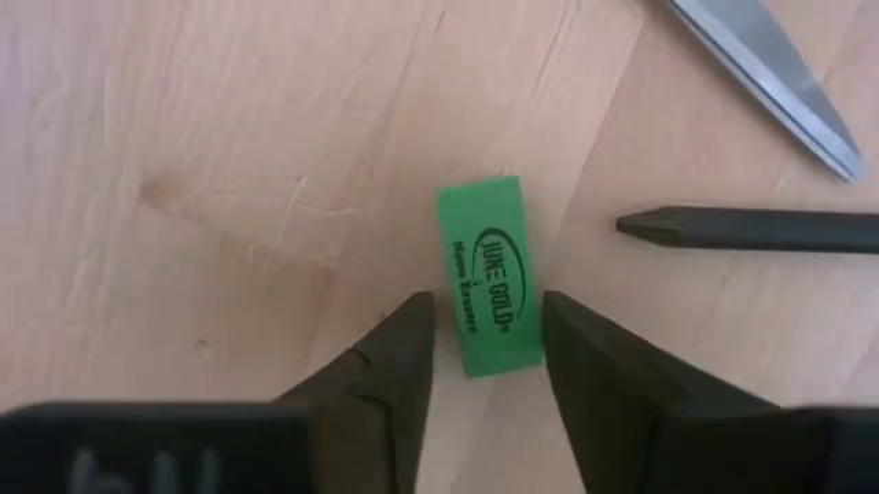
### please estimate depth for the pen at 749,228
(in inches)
About 4.0 in.

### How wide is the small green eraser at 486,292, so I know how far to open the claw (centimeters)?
I'd say 1.8 cm.

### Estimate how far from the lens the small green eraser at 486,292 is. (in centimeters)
Its depth is about 10.0 cm.

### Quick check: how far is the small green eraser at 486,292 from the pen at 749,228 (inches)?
Just about 2.5 in.

